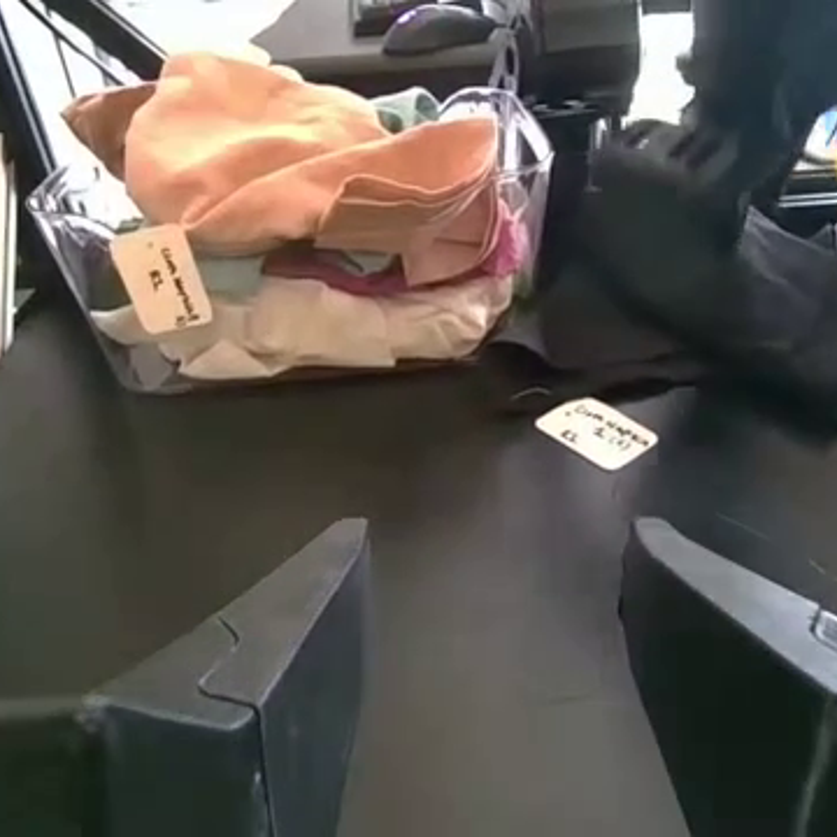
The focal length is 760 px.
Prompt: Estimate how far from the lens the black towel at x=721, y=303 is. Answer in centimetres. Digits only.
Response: 39.4

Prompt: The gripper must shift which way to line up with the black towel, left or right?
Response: right

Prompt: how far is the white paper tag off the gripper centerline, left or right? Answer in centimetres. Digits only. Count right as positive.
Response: 6.8

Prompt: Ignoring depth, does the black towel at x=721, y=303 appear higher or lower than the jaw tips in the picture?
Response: higher

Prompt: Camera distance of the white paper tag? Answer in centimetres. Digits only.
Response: 35.7

